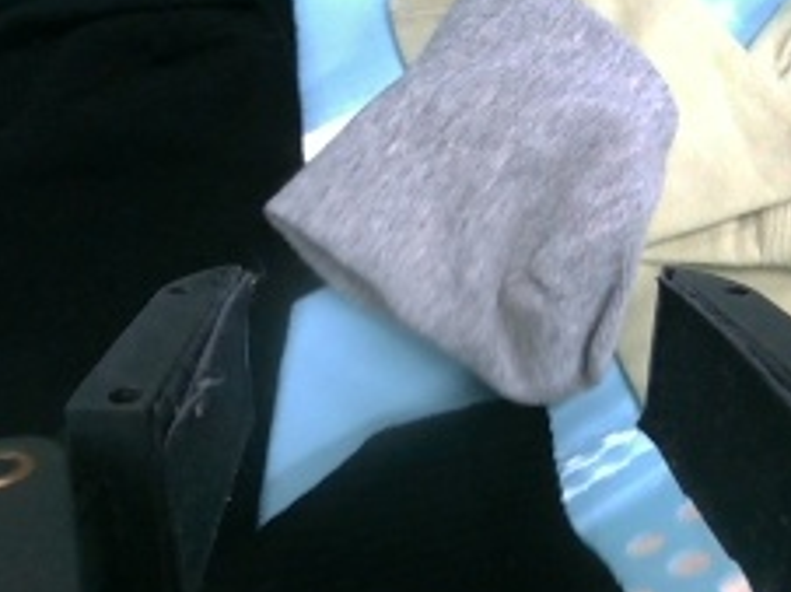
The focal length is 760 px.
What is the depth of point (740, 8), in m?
0.22
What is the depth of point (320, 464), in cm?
17.3
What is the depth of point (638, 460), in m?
0.19
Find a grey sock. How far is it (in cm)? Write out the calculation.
Pixel: (467, 211)
Endpoints: (406, 320), (646, 61)
Span in the image = √((646 - 406)² + (320 - 61)²) = 353 px
Actual span ≈ 7.7 cm
Distance = focal length · actual span / span in the image = 760 · 7.7 / 353 = 16.6 cm
